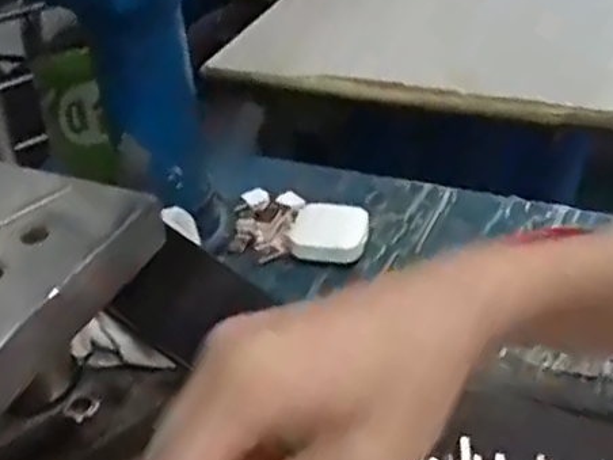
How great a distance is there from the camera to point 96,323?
50.6cm

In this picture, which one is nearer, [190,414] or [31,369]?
[190,414]

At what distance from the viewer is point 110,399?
0.44 m

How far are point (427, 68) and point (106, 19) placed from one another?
3.583 ft

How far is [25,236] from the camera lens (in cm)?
32.1

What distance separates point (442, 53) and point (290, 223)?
91.2cm

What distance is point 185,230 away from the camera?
1.856 feet

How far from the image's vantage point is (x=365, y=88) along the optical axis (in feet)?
2.92

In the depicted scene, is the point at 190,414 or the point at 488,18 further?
the point at 488,18

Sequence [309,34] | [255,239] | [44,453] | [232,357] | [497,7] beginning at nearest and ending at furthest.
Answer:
[232,357] < [44,453] < [255,239] < [497,7] < [309,34]

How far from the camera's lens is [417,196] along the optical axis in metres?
0.64

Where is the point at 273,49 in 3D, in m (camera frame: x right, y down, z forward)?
(-0.063, -0.339, 1.618)

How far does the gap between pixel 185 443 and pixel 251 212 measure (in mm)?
336

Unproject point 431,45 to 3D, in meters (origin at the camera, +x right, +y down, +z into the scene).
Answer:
(0.207, -0.305, 1.426)

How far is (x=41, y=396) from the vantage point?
0.50 meters

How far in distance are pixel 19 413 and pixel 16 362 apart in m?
0.14

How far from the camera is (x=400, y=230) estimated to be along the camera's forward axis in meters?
0.61

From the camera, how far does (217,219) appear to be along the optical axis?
613 millimetres

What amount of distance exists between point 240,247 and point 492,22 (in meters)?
0.86

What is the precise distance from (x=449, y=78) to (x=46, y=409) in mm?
1141

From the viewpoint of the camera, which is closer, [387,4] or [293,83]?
[293,83]

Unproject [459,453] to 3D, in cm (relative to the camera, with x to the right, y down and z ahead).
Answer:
(7.4, 10.9, 43.3)

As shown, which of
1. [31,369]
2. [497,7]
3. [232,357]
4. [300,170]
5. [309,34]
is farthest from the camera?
[309,34]
